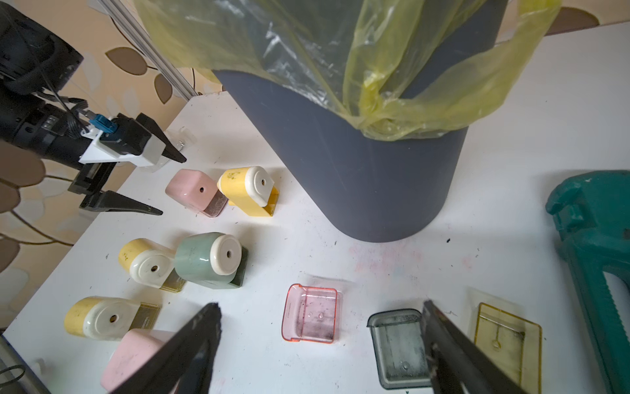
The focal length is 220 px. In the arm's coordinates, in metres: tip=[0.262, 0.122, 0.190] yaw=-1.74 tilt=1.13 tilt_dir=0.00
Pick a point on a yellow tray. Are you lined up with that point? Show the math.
Yellow tray: pixel (508, 337)
Spot straight below the gripper: (378, 349)
Error right in the image ~ 0.121 m
Error up in the image ~ 0.006 m
Image right, in the arm's axes = (cos(yaw), sin(yaw)) = (cos(-1.74), sin(-1.74)) = (-0.168, -0.986)
Image up, in the arm's axes = (-sin(yaw), cos(yaw)) = (0.986, -0.168)
Move = error right * image right + error up * image up = 0.121 * (-0.168, -0.986) + 0.006 * (0.986, -0.168) = (-0.014, -0.120) m
Goal = tip + move = (0.262, 0.122) + (-0.014, -0.120) = (0.248, 0.002) m
Length of the move = sqrt((-0.014)**2 + (-0.120)**2) = 0.121 m
Lined up (within 0.02 m)? 0.121 >= 0.02, so no
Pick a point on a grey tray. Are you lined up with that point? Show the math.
Grey tray: pixel (395, 348)
Spot straight below the gripper: (378, 349)
Error right in the image ~ 0.018 m
Error up in the image ~ 0.000 m
Image right, in the arm's axes = (cos(yaw), sin(yaw)) = (cos(-1.74), sin(-1.74)) = (-0.168, -0.986)
Image up, in the arm's axes = (-sin(yaw), cos(yaw)) = (0.986, -0.168)
Move = error right * image right + error up * image up = 0.018 * (-0.168, -0.986) + 0.000 * (0.986, -0.168) = (-0.003, -0.018) m
Goal = tip + move = (0.262, 0.122) + (-0.003, -0.018) = (0.259, 0.104) m
Length of the move = sqrt((-0.003)**2 + (-0.018)**2) = 0.018 m
Lined up (within 0.02 m)? 0.018 < 0.02, so yes
